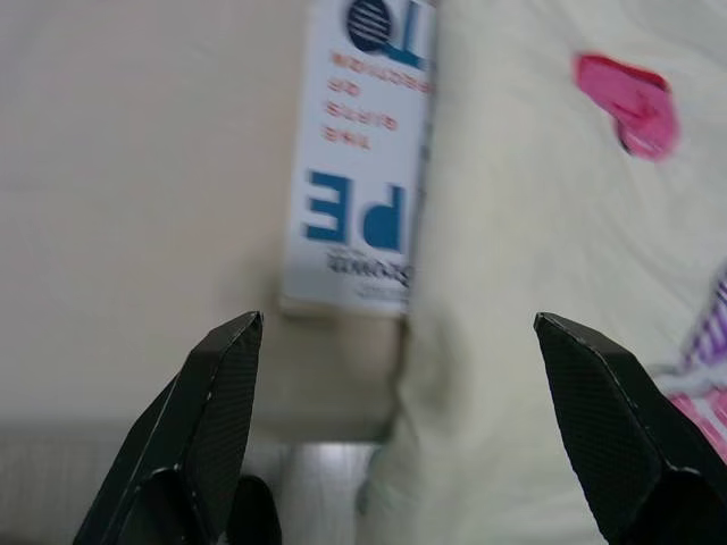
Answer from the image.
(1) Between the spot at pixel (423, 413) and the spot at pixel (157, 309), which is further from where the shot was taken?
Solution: The spot at pixel (157, 309) is deeper.
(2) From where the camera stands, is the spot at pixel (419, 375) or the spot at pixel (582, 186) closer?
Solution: Looks like the spot at pixel (419, 375).
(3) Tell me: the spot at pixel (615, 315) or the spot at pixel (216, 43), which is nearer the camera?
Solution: Should be the spot at pixel (615, 315).
